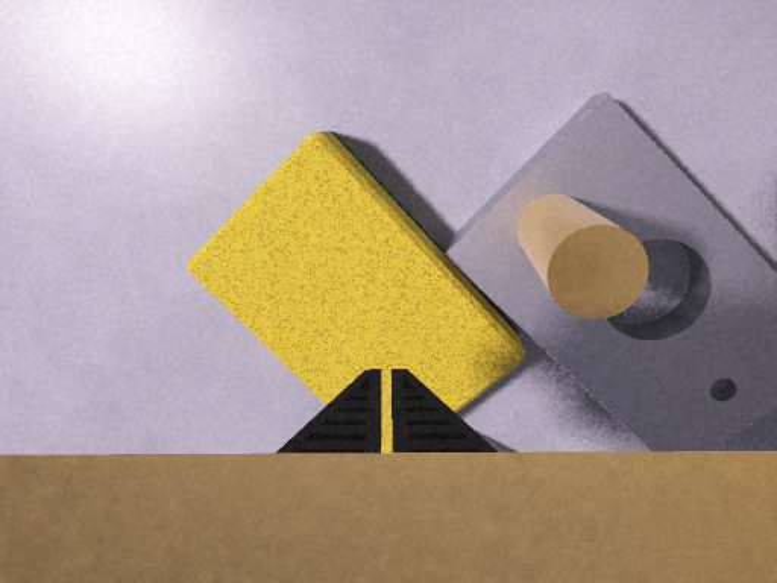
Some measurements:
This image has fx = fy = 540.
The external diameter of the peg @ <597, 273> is 0.02 m.
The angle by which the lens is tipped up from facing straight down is 18 deg.
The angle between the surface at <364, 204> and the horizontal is 1 deg.
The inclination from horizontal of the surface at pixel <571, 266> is 0 deg.
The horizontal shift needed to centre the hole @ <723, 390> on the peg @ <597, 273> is 0.09 m.
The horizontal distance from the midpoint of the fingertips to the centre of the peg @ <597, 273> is 0.05 m.
